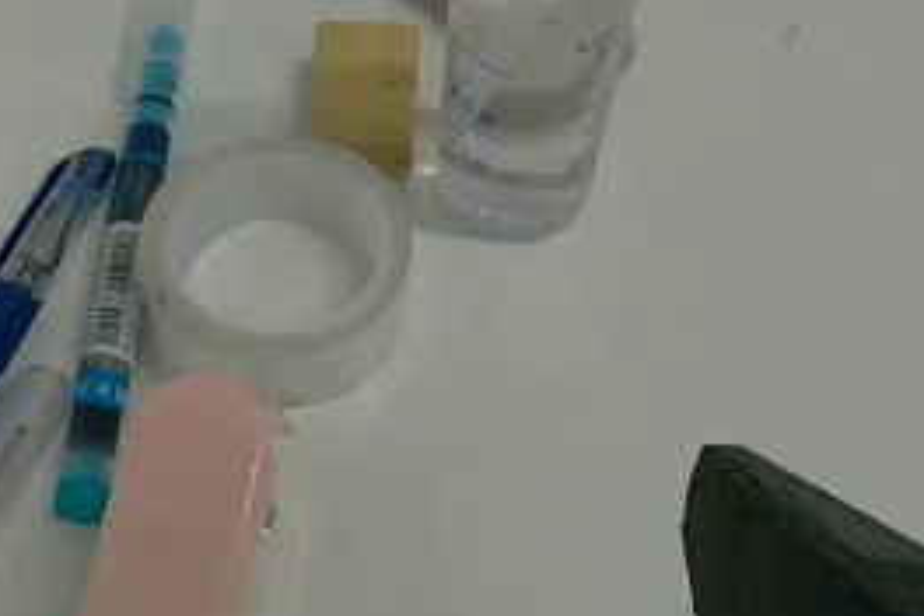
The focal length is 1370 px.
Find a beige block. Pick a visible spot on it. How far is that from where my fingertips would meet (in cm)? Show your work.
Where the fingertips would meet: at (266, 473), depth ≈ 14.9 cm
Beige block: at (365, 96), depth ≈ 27.8 cm
Forward = object depth - fingertip depth = 27.8 - 14.9 = 12.9 cm
Right of the fingertips ≈ 1.5 cm
Down from the fingertips ≈ -6.2 cm
Straight-line distance = sqrt(forward^2 + right^2 + down^2) = sqrt(12.9^2 + 1.5^2 + (-6.2)^2) = 14.4 cm
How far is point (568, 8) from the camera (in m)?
0.219
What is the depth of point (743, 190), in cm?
27.5
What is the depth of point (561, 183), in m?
0.257
